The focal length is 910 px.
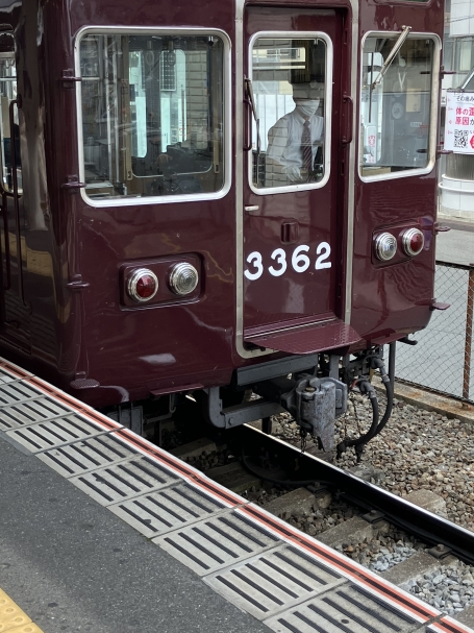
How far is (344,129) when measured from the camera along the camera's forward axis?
5.10 m

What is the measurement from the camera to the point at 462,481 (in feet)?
20.4

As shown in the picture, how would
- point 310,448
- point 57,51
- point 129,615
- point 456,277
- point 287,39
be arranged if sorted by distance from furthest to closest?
point 456,277, point 310,448, point 287,39, point 57,51, point 129,615

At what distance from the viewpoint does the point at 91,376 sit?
454 centimetres

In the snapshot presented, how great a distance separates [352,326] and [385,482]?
1.29 meters

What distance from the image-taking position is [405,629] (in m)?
2.66

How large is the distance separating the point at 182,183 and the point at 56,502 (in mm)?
1859

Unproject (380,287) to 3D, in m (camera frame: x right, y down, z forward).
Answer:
(0.87, -0.18, 5.57)

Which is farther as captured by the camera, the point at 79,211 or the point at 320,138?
the point at 320,138

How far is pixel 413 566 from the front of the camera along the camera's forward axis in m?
4.84

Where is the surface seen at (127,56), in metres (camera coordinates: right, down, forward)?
(-0.53, -1.25, 4.32)

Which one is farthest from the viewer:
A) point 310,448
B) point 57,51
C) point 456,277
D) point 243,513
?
point 456,277

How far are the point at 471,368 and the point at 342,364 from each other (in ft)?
12.8

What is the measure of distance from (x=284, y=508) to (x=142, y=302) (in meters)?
1.58

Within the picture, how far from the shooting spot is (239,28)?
457 cm

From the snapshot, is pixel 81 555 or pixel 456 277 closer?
pixel 81 555

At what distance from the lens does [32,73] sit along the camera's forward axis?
4338 mm

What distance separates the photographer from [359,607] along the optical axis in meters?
2.76

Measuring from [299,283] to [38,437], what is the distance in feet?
6.02

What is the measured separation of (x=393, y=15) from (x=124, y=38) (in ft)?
5.75

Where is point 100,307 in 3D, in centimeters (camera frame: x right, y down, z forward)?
(-67, -5, 447)

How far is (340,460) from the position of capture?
648cm

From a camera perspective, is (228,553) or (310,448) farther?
(310,448)
